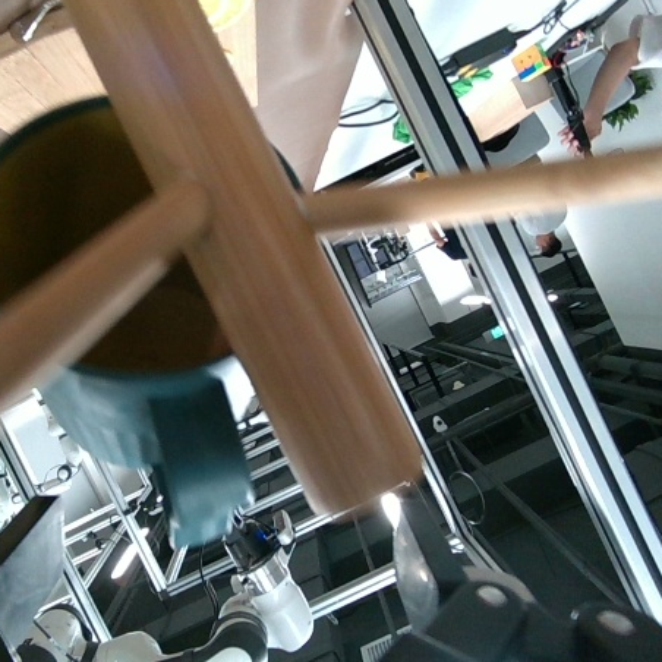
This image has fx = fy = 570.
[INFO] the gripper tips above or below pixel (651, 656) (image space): Above.
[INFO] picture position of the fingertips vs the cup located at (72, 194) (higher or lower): Lower.
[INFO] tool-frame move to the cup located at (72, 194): Left by 4.4 centimeters, up by 9.7 centimeters, forward by 0.2 centimeters.
